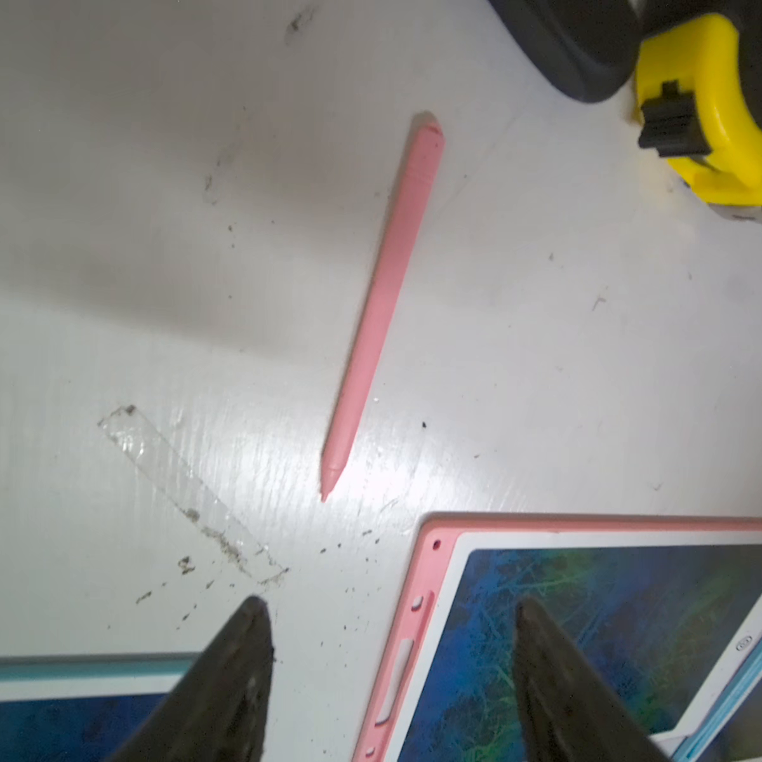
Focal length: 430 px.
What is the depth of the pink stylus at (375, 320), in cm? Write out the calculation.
True size ≈ 12.4 cm
Edge pixels: (322, 499), (434, 122)
Size in the image = sqrt((434 - 322)^2 + (499 - 122)^2) = 393 px
Distance from the camera = focal length * true size / size in the image = 430 * 12.4 / 393 = 13.6 cm
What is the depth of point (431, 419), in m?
0.162
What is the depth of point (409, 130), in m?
0.123
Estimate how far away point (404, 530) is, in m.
0.179
